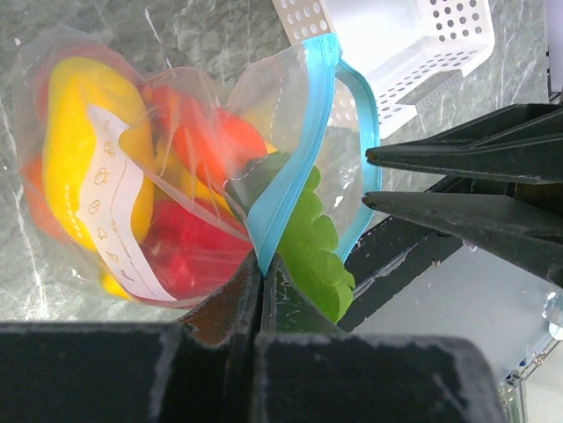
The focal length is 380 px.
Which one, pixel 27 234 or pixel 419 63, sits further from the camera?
pixel 419 63

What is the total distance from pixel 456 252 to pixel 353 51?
1.180ft

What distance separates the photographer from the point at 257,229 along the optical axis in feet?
0.439

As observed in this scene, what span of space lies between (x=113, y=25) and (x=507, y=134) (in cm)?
30.6

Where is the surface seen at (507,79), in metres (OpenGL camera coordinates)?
(0.353, 0.205, -0.587)

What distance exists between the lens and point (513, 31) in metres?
0.572

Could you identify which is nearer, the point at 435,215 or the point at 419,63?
the point at 435,215

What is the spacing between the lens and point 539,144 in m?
0.126

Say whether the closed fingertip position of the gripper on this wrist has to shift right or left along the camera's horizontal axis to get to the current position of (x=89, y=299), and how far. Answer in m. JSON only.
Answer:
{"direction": "left", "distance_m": 0.171}

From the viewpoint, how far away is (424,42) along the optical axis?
476 mm

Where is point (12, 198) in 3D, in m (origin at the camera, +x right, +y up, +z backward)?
(-0.215, 0.010, -0.302)

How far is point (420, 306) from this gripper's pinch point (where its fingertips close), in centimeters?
50.7

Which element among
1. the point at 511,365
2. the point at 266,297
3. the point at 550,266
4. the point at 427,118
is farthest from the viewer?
the point at 511,365

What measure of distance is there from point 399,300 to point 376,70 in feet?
1.058

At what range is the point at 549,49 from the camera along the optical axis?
2.116ft

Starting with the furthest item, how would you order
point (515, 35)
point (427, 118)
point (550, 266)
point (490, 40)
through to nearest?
point (515, 35) → point (427, 118) → point (490, 40) → point (550, 266)

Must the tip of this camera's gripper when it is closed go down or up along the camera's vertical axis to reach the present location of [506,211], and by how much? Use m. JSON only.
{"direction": "up", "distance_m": 0.019}

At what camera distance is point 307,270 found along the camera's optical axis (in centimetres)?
14.9

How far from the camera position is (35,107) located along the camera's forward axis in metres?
0.297

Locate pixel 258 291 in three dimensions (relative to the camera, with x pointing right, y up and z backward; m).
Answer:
(-0.006, -0.021, -0.101)

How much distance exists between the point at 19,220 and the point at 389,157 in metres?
0.299

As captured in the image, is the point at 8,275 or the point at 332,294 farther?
the point at 8,275

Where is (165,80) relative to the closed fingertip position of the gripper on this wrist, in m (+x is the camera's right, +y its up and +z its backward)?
(-0.096, 0.133, -0.184)

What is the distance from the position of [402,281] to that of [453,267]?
4.62 inches

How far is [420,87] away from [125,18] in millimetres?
298

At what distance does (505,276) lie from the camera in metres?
0.696

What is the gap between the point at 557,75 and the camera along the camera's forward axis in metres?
0.668
